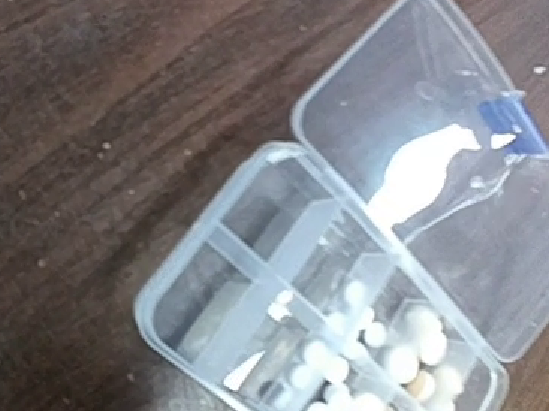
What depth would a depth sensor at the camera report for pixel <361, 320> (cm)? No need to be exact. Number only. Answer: 14
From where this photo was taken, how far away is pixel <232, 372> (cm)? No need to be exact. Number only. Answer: 14
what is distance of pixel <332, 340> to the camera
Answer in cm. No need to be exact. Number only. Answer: 15
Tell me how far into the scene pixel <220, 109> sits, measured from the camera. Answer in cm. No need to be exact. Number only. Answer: 14
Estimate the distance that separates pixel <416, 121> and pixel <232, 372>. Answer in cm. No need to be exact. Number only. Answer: 11
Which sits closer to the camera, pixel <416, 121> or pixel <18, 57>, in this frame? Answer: pixel <18, 57>
